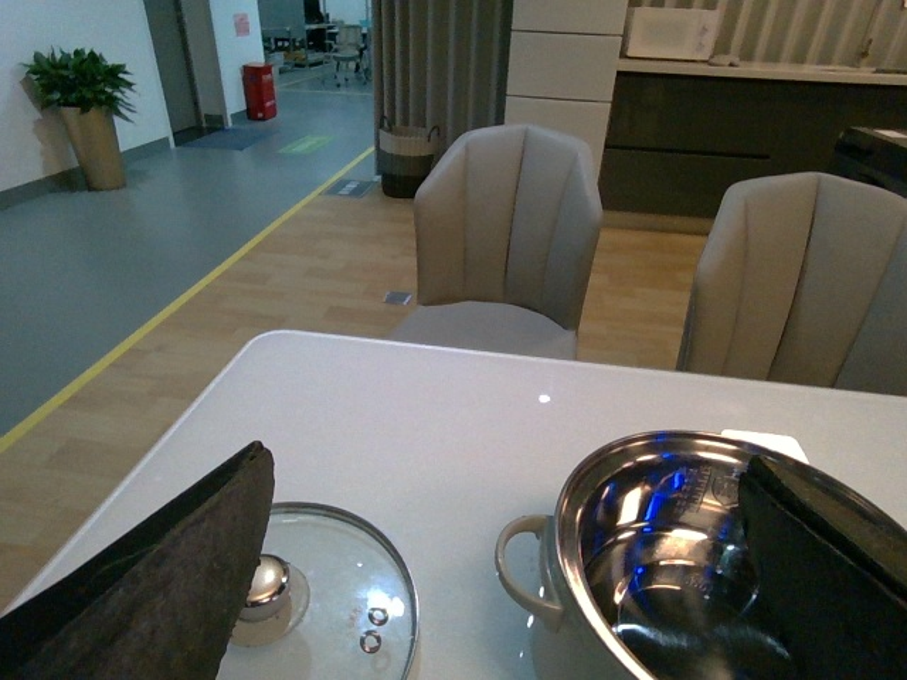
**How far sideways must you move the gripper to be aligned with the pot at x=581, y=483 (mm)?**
84 millimetres right

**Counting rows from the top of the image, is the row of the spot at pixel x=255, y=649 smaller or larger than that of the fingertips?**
larger

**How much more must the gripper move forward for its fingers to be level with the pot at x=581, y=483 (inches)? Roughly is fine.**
9 inches

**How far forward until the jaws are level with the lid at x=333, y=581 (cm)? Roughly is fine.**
24 centimetres

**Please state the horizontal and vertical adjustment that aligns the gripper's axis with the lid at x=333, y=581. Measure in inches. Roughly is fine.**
4 inches left, 13 inches down

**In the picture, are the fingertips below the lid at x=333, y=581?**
no

